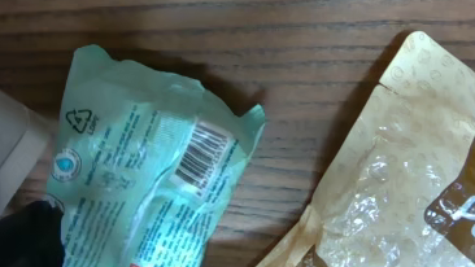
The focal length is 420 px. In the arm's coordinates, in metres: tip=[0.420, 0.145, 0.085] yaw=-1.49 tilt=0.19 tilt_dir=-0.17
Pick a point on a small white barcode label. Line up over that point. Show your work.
Small white barcode label: at (209, 144)
Spot straight below the gripper: (272, 102)
Gap right in the image ≈ -0.025 m
Gap up in the image ≈ -0.010 m
Image right, in the arm's axes = (cos(yaw), sin(yaw)) = (cos(-1.49), sin(-1.49)) = (0.081, -0.997)
Image up, in the arm's axes = (-sin(yaw), cos(yaw)) = (0.997, 0.081)
Move = gap right × image right + gap up × image up = -0.025 × (0.081, -0.997) + (-0.010) × (0.997, 0.081) = (-0.012, 0.024) m
Goal = tip + move = (0.420, 0.145) + (-0.012, 0.024) = (0.408, 0.169) m
Distance to move = √((-0.012)² + 0.024²) = 0.027 m
Lined up already (within 0.02 m)? 0.027 ≥ 0.02, so no
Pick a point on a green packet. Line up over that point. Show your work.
Green packet: at (157, 145)
Spot straight below the gripper: (272, 102)
Gap right in the image ≈ -0.045 m
Gap up in the image ≈ -0.010 m
Image right, in the arm's axes = (cos(yaw), sin(yaw)) = (cos(-1.49), sin(-1.49)) = (0.081, -0.997)
Image up, in the arm's axes = (-sin(yaw), cos(yaw)) = (0.997, 0.081)
Move = gap right × image right + gap up × image up = -0.045 × (0.081, -0.997) + (-0.010) × (0.997, 0.081) = (-0.014, 0.044) m
Goal = tip + move = (0.420, 0.145) + (-0.014, 0.044) = (0.406, 0.189) m
Distance to move = √((-0.014)² + 0.044²) = 0.046 m
Lined up already (within 0.02 m)? 0.046 ≥ 0.02, so no
